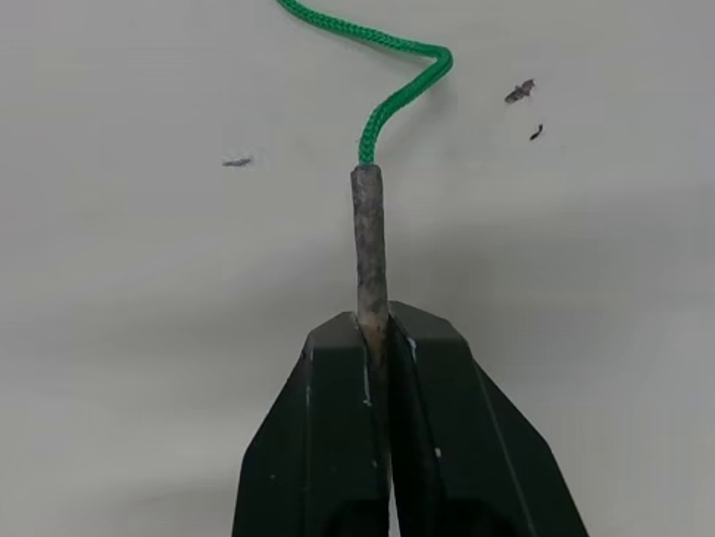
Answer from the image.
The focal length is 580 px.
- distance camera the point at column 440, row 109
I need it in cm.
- 12.5 cm
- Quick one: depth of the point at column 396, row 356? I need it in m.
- 0.085 m
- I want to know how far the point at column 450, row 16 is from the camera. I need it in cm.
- 12.8 cm
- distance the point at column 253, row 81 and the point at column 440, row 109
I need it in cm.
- 4.1 cm
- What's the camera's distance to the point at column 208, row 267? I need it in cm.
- 11.9 cm
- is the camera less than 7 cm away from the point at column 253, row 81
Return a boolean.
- false
